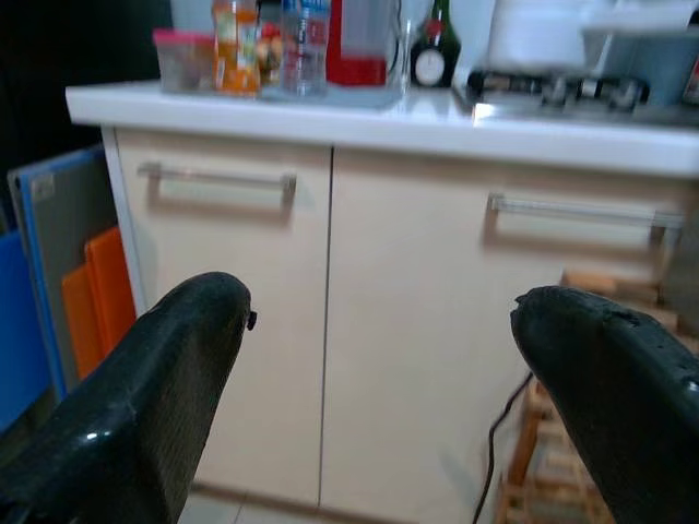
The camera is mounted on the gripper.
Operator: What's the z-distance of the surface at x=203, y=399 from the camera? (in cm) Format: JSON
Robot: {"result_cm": 7.9}
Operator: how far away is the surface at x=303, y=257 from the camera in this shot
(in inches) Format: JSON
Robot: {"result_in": 23.0}
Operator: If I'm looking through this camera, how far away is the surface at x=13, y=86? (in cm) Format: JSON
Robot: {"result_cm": 60.2}
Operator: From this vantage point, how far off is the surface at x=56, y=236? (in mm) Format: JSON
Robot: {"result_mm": 558}
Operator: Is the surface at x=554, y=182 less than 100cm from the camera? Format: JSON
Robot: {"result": true}
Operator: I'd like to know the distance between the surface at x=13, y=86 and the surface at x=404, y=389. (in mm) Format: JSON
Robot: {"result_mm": 693}
